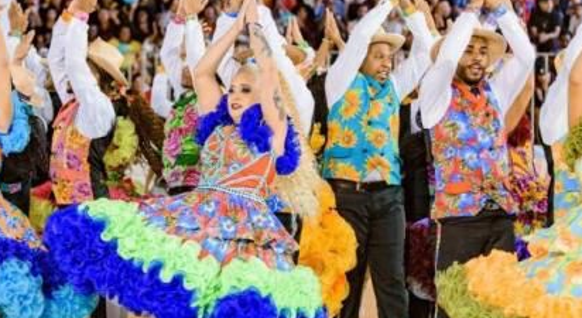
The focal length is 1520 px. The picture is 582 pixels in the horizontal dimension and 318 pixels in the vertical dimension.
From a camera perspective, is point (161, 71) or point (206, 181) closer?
point (206, 181)

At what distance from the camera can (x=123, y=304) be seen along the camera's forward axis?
5.96 meters

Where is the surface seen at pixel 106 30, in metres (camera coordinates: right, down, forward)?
(-1.86, -1.29, 15.20)

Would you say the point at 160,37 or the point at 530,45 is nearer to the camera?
the point at 530,45

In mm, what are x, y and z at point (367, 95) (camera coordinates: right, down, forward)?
(378, -313, 7459)

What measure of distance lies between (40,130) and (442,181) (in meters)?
1.94

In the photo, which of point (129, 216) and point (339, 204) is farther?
point (339, 204)

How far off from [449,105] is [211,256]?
1435 millimetres

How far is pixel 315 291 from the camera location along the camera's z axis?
6.14 meters

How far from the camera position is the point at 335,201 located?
736 centimetres

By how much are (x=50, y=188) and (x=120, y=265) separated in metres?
2.22

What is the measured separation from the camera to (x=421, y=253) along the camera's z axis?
8026 millimetres

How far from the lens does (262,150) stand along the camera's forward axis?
6187 mm

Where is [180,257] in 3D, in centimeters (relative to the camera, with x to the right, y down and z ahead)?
(-43, 39, 591)

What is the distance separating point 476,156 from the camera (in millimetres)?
6678

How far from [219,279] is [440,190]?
1295 mm

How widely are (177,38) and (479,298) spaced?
2257 mm

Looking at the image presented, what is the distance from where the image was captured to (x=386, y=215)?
7.40 m

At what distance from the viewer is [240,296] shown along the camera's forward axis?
5876mm

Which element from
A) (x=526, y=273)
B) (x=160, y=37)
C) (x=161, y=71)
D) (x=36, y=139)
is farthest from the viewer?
(x=160, y=37)

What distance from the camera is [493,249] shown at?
652 centimetres

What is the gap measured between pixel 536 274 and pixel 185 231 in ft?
4.52

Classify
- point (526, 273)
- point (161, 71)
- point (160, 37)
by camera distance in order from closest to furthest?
1. point (526, 273)
2. point (161, 71)
3. point (160, 37)
